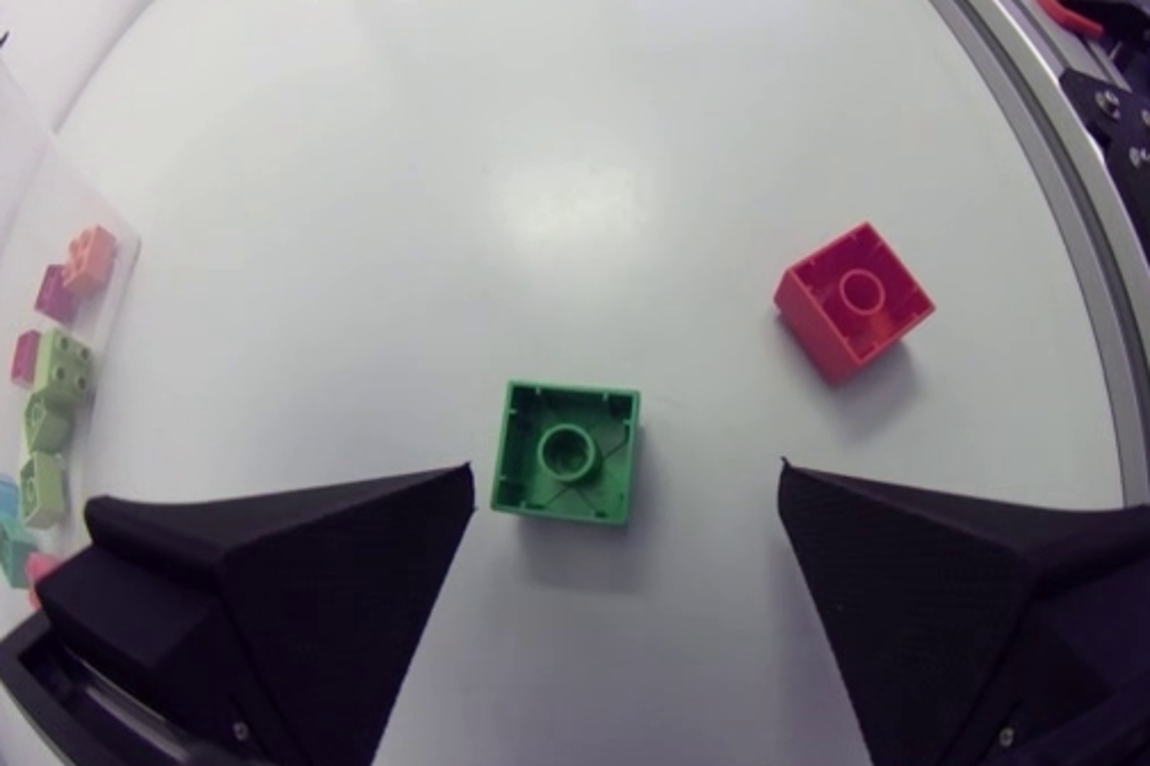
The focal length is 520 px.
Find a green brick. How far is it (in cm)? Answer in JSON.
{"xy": [567, 436], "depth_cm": 11.3}
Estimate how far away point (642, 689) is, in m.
0.115
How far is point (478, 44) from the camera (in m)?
0.201
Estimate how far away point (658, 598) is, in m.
0.123
